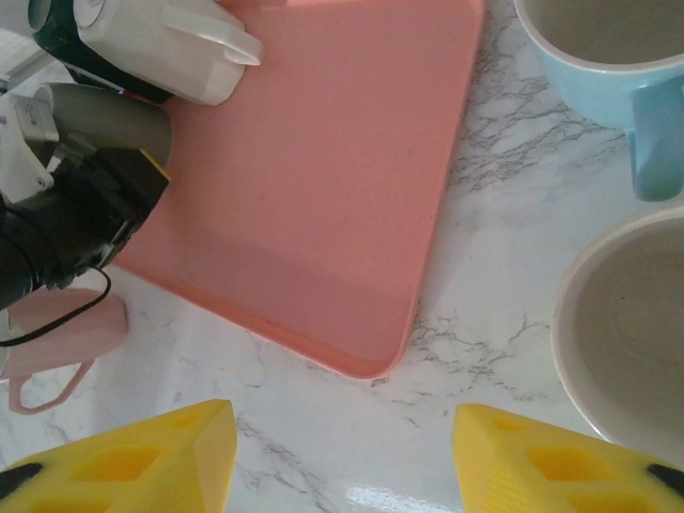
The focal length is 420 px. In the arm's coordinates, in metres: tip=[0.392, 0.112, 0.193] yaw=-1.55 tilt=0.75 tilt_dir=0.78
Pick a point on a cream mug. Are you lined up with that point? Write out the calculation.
Cream mug: pixel (631, 332)
Going straight down, the gripper lands at: (511, 344)
Error right in the image ≈ 0.058 m
Error up in the image ≈ 0.010 m
Image right, in the arm's axes = (cos(yaw), sin(yaw)) = (cos(-1.55), sin(-1.55)) = (0.021, -1.000)
Image up, in the arm's axes = (-sin(yaw), cos(yaw)) = (1.000, 0.021)
Move = error right * image right + error up * image up = 0.058 * (0.021, -1.000) + 0.010 * (1.000, 0.021) = (0.011, -0.058) m
Target = tip + move = (0.392, 0.112) + (0.011, -0.058) = (0.403, 0.054) m
Distance to move = sqrt(0.011^2 + (-0.058)^2) = 0.059 m
Lined up (within 0.02 m)? 0.059 >= 0.02, so no
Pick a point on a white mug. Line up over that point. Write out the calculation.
White mug: pixel (172, 36)
Going straight down, the gripper lands at: (511, 344)
Error right in the image ≈ -0.214 m
Error up in the image ≈ 0.217 m
Image right, in the arm's axes = (cos(yaw), sin(yaw)) = (cos(-1.55), sin(-1.55)) = (0.021, -1.000)
Image up, in the arm's axes = (-sin(yaw), cos(yaw)) = (1.000, 0.021)
Move = error right * image right + error up * image up = -0.214 * (0.021, -1.000) + 0.217 * (1.000, 0.021) = (0.213, 0.219) m
Target = tip + move = (0.392, 0.112) + (0.213, 0.219) = (0.605, 0.331) m
Distance to move = sqrt(0.213^2 + 0.219^2) = 0.305 m
Lined up before the move (within 0.02 m)? 0.305 >= 0.02, so no
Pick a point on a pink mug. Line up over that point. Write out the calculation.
Pink mug: pixel (64, 332)
Going straight down, the gripper lands at: (511, 344)
Error right in the image ≈ -0.385 m
Error up in the image ≈ -0.009 m (as if seen from straight overhead; perspective puts the point's pixel above the landing spot)
Image right, in the arm's axes = (cos(yaw), sin(yaw)) = (cos(-1.55), sin(-1.55)) = (0.021, -1.000)
Image up, in the arm's axes = (-sin(yaw), cos(yaw)) = (1.000, 0.021)
Move = error right * image right + error up * image up = -0.385 * (0.021, -1.000) + (-0.009) * (1.000, 0.021) = (-0.017, 0.385) m
Target = tip + move = (0.392, 0.112) + (-0.017, 0.385) = (0.375, 0.497) m
Distance to move = sqrt((-0.017)^2 + 0.385^2) = 0.385 m
Lined up before the move (within 0.02 m)? 0.385 >= 0.02, so no
